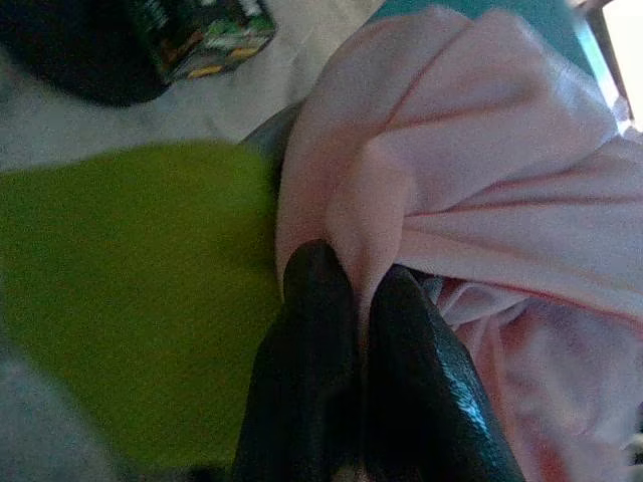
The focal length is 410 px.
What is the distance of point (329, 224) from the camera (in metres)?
0.08

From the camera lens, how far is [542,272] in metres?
0.09

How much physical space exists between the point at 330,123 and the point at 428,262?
0.05 metres

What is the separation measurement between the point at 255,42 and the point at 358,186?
0.71 meters

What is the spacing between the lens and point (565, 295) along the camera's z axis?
94 mm

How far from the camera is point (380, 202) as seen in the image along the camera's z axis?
0.269 ft

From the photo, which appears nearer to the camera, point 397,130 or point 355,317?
point 355,317

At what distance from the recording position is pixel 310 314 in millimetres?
64

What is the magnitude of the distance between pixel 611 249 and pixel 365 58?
0.09 metres

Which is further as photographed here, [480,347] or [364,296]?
[480,347]

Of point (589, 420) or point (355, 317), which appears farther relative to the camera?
point (589, 420)

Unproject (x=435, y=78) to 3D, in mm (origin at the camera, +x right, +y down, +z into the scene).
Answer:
(31, -45, 111)

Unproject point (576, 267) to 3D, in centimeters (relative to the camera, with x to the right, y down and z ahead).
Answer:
(6.1, 0.6, 9.7)

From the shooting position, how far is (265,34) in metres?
0.70

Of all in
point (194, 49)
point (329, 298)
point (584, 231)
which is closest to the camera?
point (329, 298)

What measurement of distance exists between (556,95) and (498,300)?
5.9cm

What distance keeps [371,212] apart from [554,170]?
0.06 m

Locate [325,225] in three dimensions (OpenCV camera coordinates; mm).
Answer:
(0, -4, 89)

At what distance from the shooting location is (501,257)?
0.305ft

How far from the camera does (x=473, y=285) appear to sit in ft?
0.31

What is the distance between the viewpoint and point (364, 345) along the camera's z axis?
69 mm

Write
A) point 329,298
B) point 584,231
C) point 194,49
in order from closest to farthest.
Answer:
1. point 329,298
2. point 584,231
3. point 194,49
